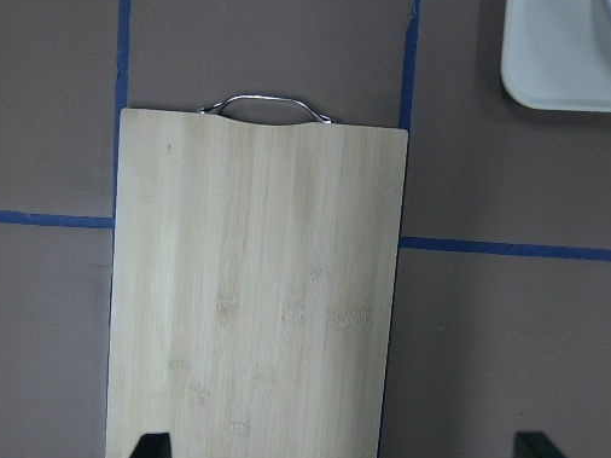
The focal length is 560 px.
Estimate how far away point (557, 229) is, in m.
0.476
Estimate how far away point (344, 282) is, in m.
0.483
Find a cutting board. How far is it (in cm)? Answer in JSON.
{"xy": [257, 232], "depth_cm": 48.1}
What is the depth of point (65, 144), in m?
0.487
